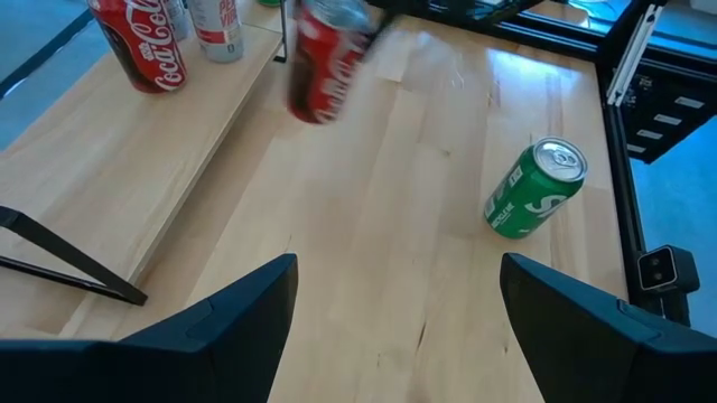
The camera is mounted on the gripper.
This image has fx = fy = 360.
<question>At what distance from the camera does the spot at pixel x=481, y=31 appear (centimetres)? Round it. Answer in a sentence.</question>
<answer>The spot at pixel x=481, y=31 is at a depth of 66 cm.</answer>
<question>What's the depth to the spot at pixel x=324, y=286 (centimetres)? Round it. Answer in a sentence.</question>
<answer>The spot at pixel x=324, y=286 has a depth from the camera of 39 cm.</answer>
<question>how far away is the spot at pixel x=363, y=278 from the spot at pixel x=324, y=286
Answer in centimetres. Round it. Answer in a sentence.</question>
<answer>A string stretched from the spot at pixel x=324, y=286 to the spot at pixel x=363, y=278 would measure 4 cm.</answer>
<question>What is the distance between the camera and the spot at pixel x=363, y=278 (centimetres)? Round it. Answer in a sentence.</question>
<answer>The image puts the spot at pixel x=363, y=278 at a depth of 40 cm.</answer>
<question>Estimate, in the real 3D scene, the distance from the spot at pixel x=589, y=217 to the spot at pixel x=481, y=31. Answer in centimetres. Round it. Answer in a sentence.</question>
<answer>The actual distance between the spot at pixel x=589, y=217 and the spot at pixel x=481, y=31 is close to 39 cm.</answer>
<question>Who's farther from the camera here, the spot at pixel x=385, y=81 or the spot at pixel x=589, y=217? Answer in a sentence.</question>
<answer>Between the spot at pixel x=385, y=81 and the spot at pixel x=589, y=217, the one lying at greater depth is the spot at pixel x=385, y=81.</answer>
<question>Is the spot at pixel x=133, y=374 more distant from the camera than 8 cm? Return a boolean.</question>
<answer>false</answer>
